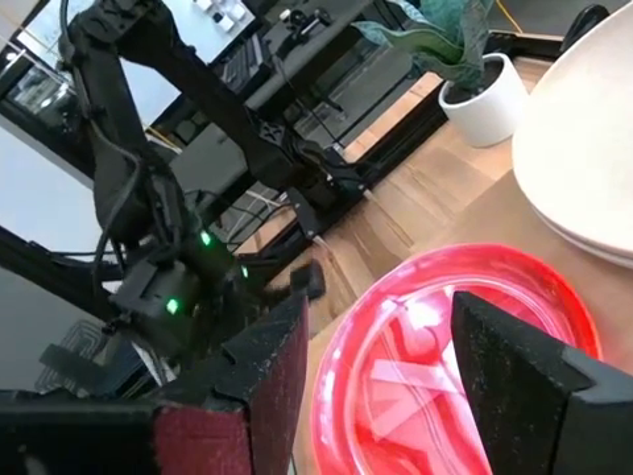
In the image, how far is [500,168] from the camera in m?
0.519

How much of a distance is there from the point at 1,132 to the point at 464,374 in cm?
385.0

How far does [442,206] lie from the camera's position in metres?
0.547

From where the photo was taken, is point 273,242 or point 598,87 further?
point 273,242

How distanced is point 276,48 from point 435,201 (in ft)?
2.257

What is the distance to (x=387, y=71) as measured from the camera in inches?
128.80

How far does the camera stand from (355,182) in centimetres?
69.2

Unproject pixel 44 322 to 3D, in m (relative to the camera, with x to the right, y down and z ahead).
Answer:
(-1.048, 0.328, 1.690)

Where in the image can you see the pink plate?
[438,356]

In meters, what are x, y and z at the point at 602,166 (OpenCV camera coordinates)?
(0.165, -0.041, 0.236)

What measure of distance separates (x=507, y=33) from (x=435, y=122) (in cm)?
18.0

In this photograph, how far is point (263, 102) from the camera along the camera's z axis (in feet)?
3.125

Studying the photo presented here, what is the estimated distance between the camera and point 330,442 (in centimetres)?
23.9

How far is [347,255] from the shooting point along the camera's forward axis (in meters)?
0.622

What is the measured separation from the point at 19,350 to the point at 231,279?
5.232 feet

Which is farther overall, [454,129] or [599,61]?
[454,129]

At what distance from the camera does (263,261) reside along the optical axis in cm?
71.8

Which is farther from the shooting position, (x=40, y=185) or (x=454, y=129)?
(x=40, y=185)
